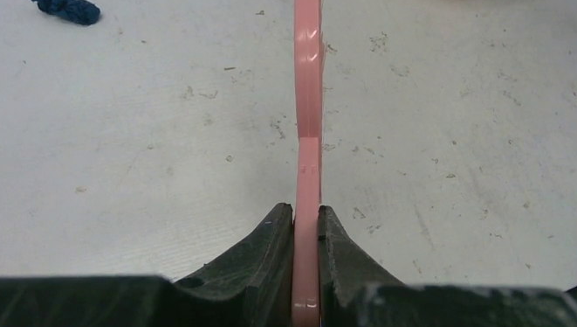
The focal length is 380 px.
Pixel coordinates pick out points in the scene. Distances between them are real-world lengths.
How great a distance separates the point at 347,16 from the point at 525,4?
29.5 cm

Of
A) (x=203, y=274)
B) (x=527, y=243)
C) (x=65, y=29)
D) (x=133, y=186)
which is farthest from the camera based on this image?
(x=65, y=29)

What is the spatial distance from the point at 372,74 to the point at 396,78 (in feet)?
0.103

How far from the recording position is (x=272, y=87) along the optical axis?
429mm

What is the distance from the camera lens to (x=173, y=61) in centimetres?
42.5

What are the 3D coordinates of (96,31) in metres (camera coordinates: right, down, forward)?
(-0.207, -0.142, 0.427)

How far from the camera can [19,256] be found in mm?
332

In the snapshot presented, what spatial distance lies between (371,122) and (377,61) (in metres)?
0.089

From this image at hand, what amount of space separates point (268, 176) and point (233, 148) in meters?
0.046

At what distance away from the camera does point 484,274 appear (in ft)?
1.227

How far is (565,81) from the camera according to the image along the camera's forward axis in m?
0.496

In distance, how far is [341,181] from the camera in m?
0.395

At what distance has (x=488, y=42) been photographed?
0.504 metres

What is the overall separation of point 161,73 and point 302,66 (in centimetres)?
32.1

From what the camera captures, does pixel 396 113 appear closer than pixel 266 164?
No

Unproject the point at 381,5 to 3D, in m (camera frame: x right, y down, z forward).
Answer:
(0.126, -0.212, 0.502)

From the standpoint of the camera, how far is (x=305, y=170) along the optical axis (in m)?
0.137

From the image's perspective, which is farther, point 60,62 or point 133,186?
point 60,62

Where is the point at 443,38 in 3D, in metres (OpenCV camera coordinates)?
(0.209, -0.169, 0.495)

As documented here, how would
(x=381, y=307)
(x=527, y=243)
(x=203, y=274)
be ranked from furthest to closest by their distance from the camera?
1. (x=527, y=243)
2. (x=203, y=274)
3. (x=381, y=307)

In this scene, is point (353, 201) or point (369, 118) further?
point (369, 118)

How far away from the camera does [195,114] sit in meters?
0.404

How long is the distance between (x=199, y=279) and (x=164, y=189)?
0.307 metres
